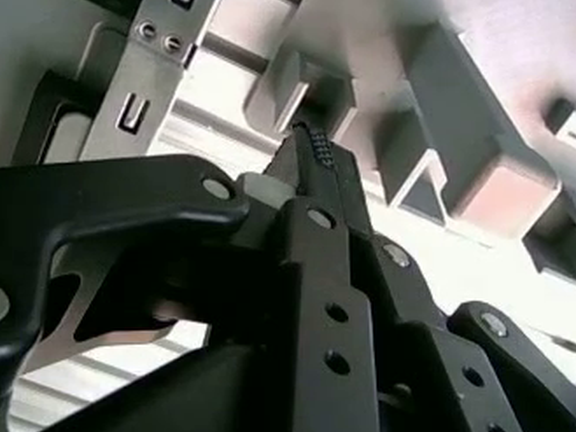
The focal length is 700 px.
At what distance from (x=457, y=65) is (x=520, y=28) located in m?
0.06

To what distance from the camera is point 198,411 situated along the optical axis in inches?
3.09

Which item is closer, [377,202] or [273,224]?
[273,224]

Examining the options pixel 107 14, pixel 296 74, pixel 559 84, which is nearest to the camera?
pixel 107 14

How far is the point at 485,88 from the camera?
0.27 m

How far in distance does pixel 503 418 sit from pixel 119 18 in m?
0.14

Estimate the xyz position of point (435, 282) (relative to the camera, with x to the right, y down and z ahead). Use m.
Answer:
(0.090, 0.041, 0.428)

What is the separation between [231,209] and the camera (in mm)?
116

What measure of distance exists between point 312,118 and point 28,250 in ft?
0.88

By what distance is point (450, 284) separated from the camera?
42.9cm

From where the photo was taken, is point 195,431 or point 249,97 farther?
point 249,97

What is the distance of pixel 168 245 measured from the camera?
0.11 m

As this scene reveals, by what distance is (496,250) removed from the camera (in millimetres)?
416

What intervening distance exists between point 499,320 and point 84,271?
72 mm

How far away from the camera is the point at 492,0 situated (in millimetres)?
330

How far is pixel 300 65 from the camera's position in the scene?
1.061 feet

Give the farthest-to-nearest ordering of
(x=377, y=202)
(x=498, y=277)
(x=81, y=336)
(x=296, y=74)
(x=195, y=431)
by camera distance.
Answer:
(x=498, y=277) > (x=377, y=202) > (x=296, y=74) > (x=81, y=336) > (x=195, y=431)

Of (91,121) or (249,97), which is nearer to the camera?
(91,121)

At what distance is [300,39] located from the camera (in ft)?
1.11

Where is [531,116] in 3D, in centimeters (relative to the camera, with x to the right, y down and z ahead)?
(12.5, -5.2, 36.1)

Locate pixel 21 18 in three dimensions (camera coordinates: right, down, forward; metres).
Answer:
(-0.070, -0.052, 0.180)

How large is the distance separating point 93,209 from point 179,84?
8.6 centimetres
